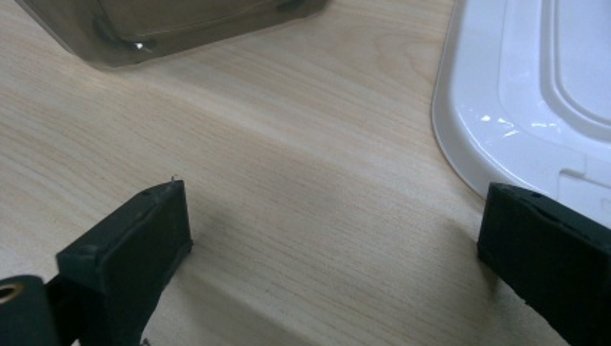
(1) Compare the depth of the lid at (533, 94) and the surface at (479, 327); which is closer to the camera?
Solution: The surface at (479, 327) is closest.
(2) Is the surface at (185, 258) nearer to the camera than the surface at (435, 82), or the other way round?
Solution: The surface at (185, 258).
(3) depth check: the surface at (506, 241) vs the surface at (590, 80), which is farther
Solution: It's the surface at (590, 80).
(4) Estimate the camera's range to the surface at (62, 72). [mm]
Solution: 133 mm.
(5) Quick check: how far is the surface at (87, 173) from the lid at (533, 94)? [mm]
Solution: My estimate is 164 mm.
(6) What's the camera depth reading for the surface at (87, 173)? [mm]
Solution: The surface at (87, 173) sits about 111 mm away.
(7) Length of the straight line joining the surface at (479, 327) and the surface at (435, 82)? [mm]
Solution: The distance is about 91 mm.
